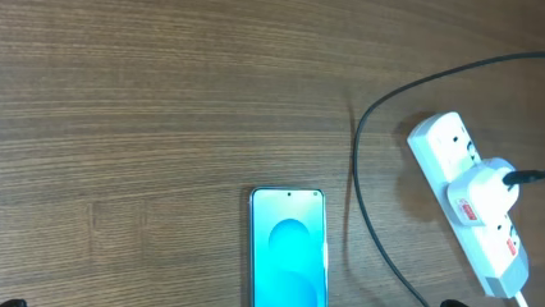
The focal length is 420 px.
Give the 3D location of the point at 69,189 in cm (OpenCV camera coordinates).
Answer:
(-14.0, 2.5, 27.4)

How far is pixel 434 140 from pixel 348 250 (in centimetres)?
13.7

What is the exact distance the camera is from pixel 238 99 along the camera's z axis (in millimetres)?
346

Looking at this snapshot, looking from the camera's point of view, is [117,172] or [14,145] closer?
[14,145]

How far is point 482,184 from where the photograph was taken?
395 millimetres

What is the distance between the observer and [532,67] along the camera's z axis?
1.829 ft

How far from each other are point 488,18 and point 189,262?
0.458 meters

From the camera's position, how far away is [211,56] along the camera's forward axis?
34.0 cm

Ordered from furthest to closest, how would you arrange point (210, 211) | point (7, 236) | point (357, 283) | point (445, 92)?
point (445, 92) → point (357, 283) → point (210, 211) → point (7, 236)

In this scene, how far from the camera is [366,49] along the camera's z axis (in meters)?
0.423

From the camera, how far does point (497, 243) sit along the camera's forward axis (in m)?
0.441

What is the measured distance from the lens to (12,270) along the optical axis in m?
0.249

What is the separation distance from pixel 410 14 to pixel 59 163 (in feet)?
1.241

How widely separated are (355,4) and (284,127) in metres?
0.154

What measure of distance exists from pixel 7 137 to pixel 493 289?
1.569 feet

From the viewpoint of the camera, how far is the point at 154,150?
30.6 cm

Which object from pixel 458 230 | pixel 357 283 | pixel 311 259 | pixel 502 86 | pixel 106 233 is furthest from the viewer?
pixel 502 86

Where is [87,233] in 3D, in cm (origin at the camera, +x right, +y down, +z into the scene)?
(-12.8, 5.5, 27.5)

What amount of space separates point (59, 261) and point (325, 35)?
0.298 metres

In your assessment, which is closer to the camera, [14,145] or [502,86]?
[14,145]

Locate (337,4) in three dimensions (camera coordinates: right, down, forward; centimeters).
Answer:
(6.1, -14.3, 41.2)

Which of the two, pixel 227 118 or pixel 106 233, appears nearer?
pixel 106 233

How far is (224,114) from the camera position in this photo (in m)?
0.338
